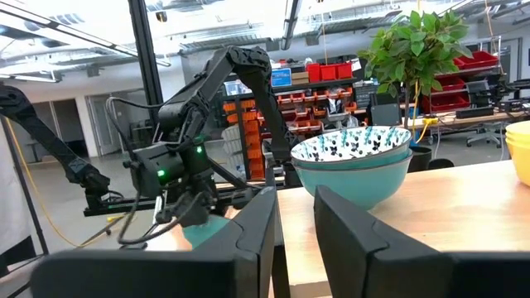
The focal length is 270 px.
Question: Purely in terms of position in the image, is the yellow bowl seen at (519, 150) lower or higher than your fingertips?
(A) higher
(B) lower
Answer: (A) higher

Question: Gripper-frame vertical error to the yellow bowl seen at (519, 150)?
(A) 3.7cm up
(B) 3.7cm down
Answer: (B) 3.7cm down

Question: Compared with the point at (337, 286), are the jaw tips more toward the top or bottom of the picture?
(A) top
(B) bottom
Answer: (A) top

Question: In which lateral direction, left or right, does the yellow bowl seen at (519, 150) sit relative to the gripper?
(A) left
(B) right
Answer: (B) right

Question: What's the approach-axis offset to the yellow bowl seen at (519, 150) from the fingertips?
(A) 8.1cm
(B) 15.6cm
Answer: (B) 15.6cm

